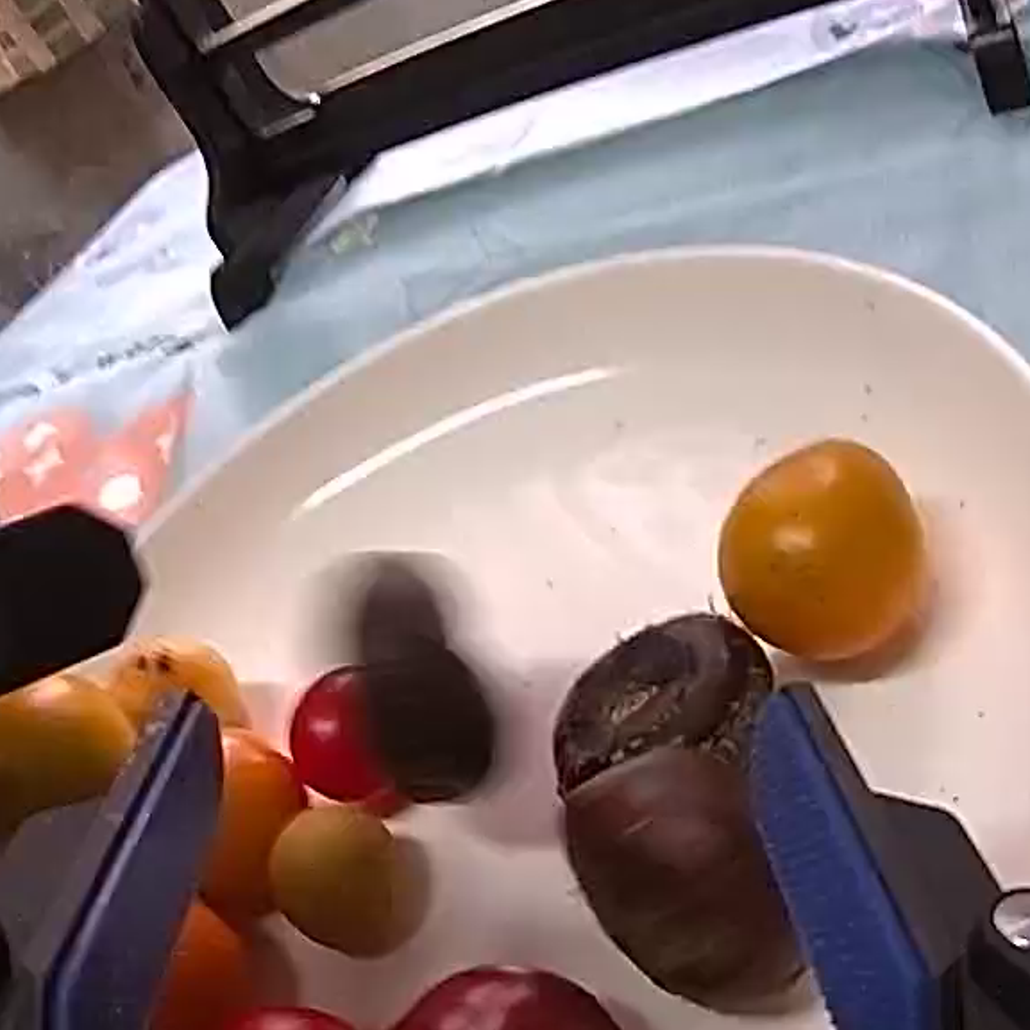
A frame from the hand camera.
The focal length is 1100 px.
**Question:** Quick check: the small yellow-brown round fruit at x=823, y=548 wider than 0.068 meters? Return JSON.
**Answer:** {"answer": false}

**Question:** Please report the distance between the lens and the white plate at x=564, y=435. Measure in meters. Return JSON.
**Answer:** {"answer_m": 0.284}

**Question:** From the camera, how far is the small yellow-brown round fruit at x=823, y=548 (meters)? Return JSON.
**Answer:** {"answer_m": 0.179}

